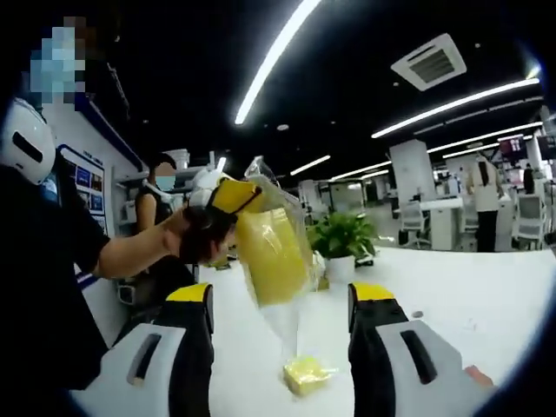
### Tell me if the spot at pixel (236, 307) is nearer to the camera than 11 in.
no

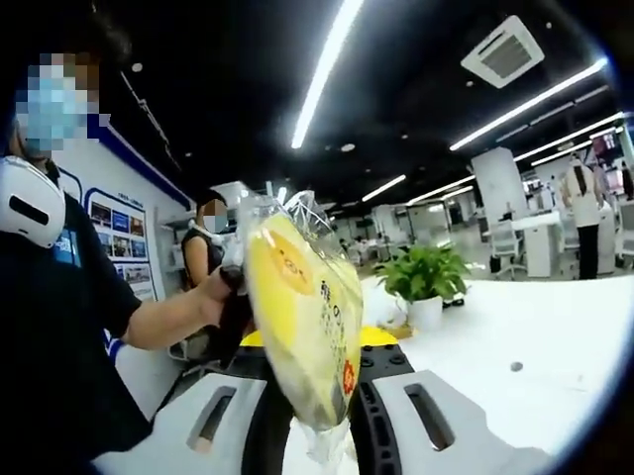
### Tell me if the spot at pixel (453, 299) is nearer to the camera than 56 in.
yes

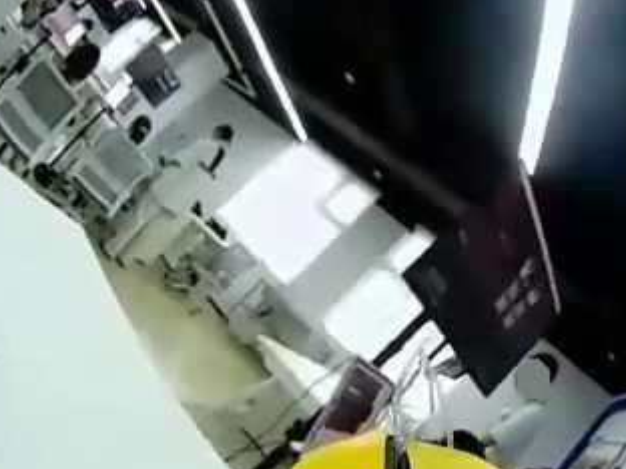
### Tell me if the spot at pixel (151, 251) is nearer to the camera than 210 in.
yes

